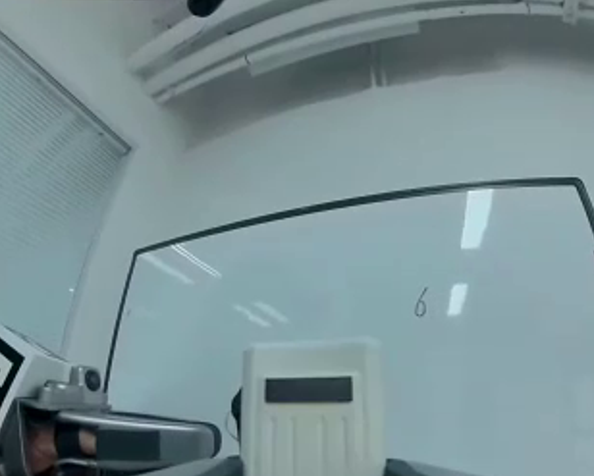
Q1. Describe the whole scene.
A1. The view looks up at a pale wall with a large dark-framed whiteboard that reflects the ceiling lights. Pipes run along the top, and window blinds are on the left. Pale and grey mechanical parts fill the lower edge of the photo.

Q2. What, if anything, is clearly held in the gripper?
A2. Nothing clearly visible

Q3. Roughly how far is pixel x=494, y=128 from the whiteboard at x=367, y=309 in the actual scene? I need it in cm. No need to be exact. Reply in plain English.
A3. Around 100 cm.

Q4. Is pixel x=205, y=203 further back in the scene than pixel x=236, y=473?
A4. yes

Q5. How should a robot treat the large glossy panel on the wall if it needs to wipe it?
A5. Wipe gently with a soft cloth

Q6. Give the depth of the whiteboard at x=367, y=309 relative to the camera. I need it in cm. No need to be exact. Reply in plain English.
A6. Maybe 53 cm.

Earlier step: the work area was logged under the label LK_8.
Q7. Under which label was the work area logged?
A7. The work area was logged under the label LK_8.

